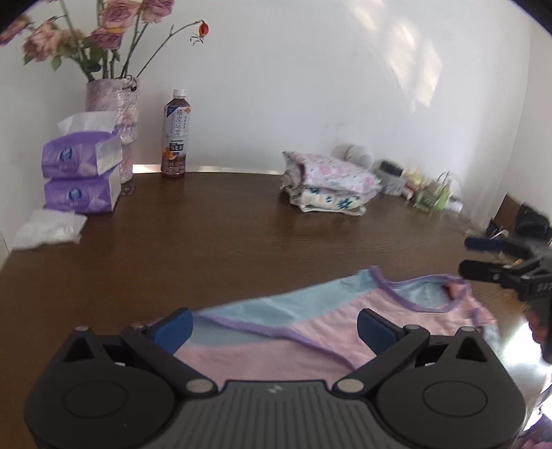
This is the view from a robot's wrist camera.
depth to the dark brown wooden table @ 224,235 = 15.8 inches
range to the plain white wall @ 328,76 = 22.9 inches
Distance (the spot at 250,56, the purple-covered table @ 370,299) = no purple-covered table in this image
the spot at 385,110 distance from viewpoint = 27.3 inches
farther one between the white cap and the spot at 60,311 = the white cap
